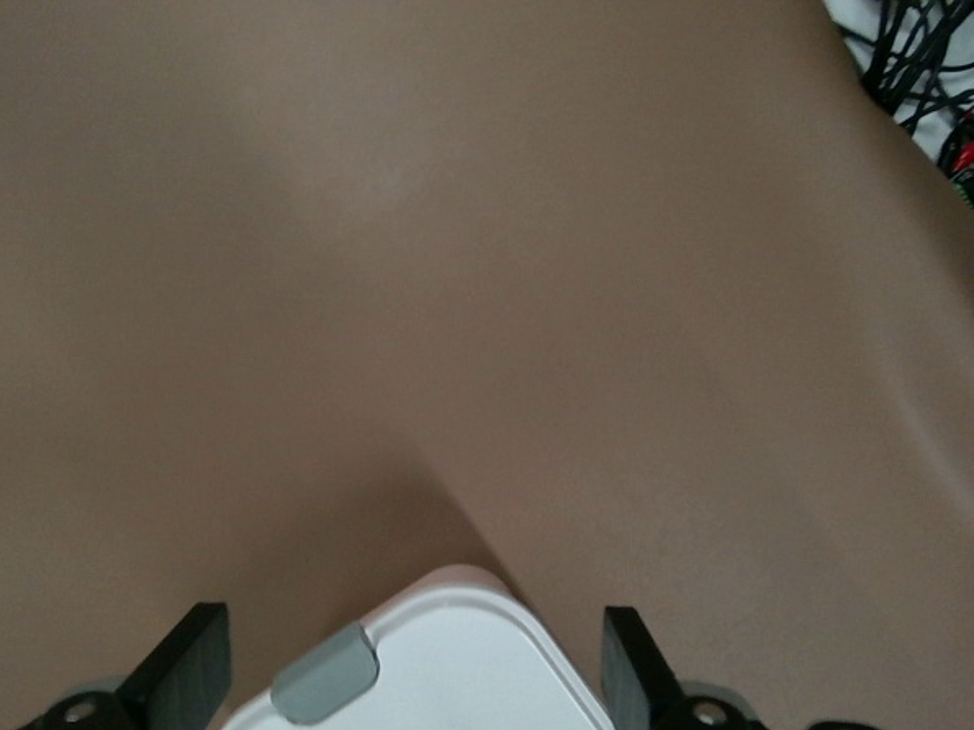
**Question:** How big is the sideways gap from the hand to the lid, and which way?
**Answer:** Right by 0.8 cm

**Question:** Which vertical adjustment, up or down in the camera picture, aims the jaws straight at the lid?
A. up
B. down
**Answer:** B. down

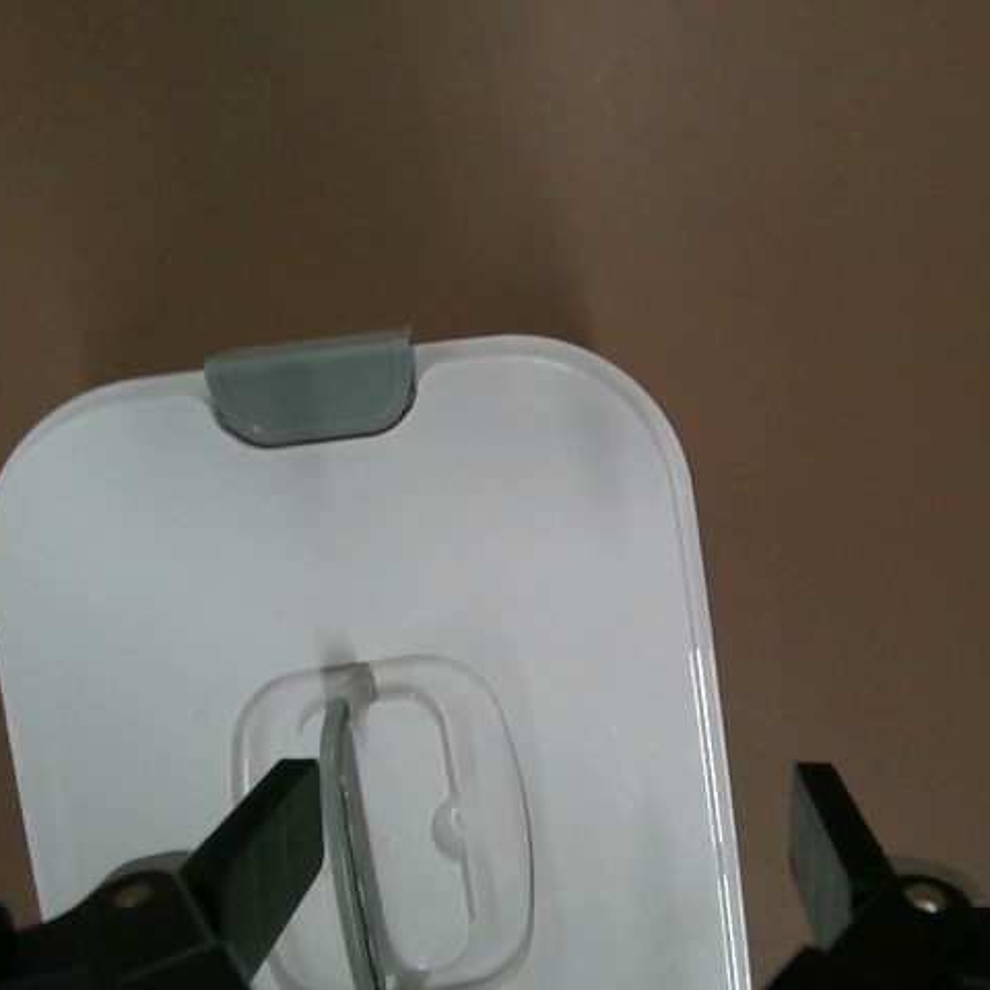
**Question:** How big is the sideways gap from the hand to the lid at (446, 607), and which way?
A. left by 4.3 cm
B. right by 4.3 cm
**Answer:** A. left by 4.3 cm

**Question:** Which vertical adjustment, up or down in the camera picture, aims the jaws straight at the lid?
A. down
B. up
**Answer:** B. up

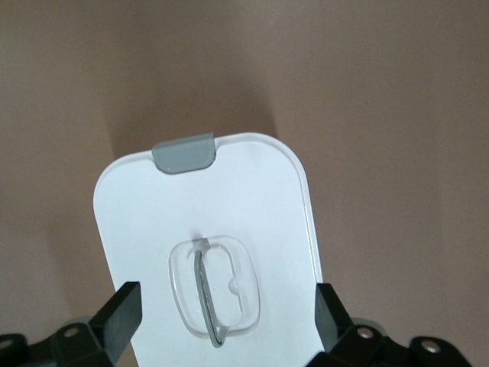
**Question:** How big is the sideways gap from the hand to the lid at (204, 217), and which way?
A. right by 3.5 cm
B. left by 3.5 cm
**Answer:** B. left by 3.5 cm

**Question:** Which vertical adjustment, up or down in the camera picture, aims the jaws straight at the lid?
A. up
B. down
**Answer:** A. up

